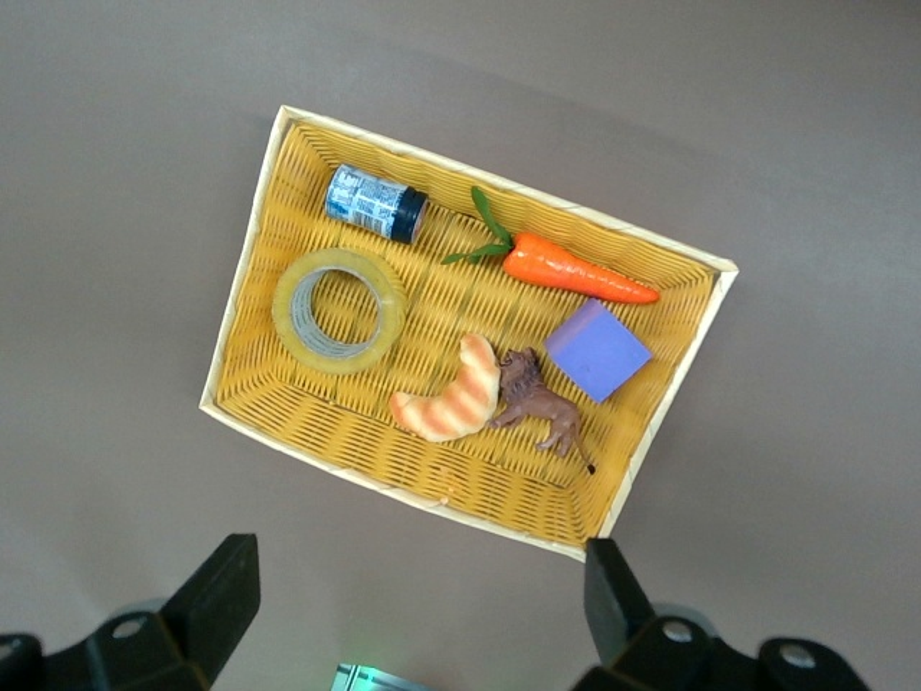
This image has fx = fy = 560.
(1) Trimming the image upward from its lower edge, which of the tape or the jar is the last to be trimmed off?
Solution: The jar.
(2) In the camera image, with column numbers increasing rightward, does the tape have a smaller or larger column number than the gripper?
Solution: Smaller.
